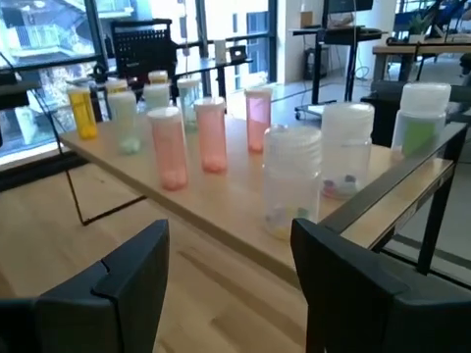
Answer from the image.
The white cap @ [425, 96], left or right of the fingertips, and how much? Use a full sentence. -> Relative to the jaws, the side-to-side position of the white cap @ [425, 96] is 15.9 cm right.
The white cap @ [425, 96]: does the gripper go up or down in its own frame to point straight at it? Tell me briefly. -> Move the gripper up.
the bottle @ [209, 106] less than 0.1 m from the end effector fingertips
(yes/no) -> No
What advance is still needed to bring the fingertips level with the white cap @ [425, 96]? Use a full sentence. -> The approach-axis offset between the TCP and the white cap @ [425, 96] is 15.5 cm.
